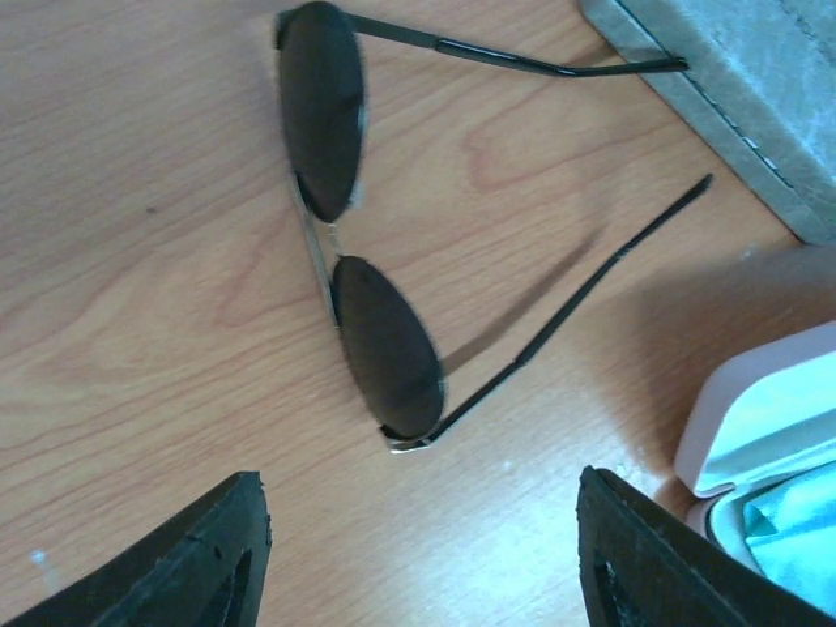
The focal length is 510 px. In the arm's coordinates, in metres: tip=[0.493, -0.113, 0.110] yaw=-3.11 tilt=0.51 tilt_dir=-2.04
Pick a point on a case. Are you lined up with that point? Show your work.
Case: at (762, 423)
Spot straight below the gripper: (353, 413)
Offset right in the image ≈ 0.179 m
Offset up in the image ≈ -0.013 m
Image right, in the arm's axes = (cos(yaw), sin(yaw)) = (cos(-3.11), sin(-3.11)) = (-1.000, -0.032)
Image up, in the arm's axes = (-sin(yaw), cos(yaw)) = (0.032, -1.000)
Move = offset right * image right + offset up * image up = 0.179 * (-1.000, -0.032) + (-0.013) * (0.032, -1.000) = (-0.179, 0.007) m
Goal = tip + move = (0.493, -0.113) + (-0.179, 0.007) = (0.314, -0.106) m
Length of the move = sqrt((-0.179)^2 + 0.007^2) = 0.179 m
Lined up (within 0.02 m)? 0.179 >= 0.02, so no
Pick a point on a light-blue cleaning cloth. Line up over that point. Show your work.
Light-blue cleaning cloth: at (790, 519)
Spot straight below the gripper: (353, 413)
Offset right in the image ≈ 0.184 m
Offset up in the image ≈ -0.053 m
Image right, in the arm's axes = (cos(yaw), sin(yaw)) = (cos(-3.11), sin(-3.11)) = (-1.000, -0.032)
Image up, in the arm's axes = (-sin(yaw), cos(yaw)) = (0.032, -1.000)
Move = offset right * image right + offset up * image up = 0.184 * (-1.000, -0.032) + (-0.053) * (0.032, -1.000) = (-0.186, 0.047) m
Goal = tip + move = (0.493, -0.113) + (-0.186, 0.047) = (0.307, -0.066) m
Length of the move = sqrt((-0.186)^2 + 0.047^2) = 0.192 m
Lined up to begin with (within 0.02 m)? 0.192 >= 0.02, so no
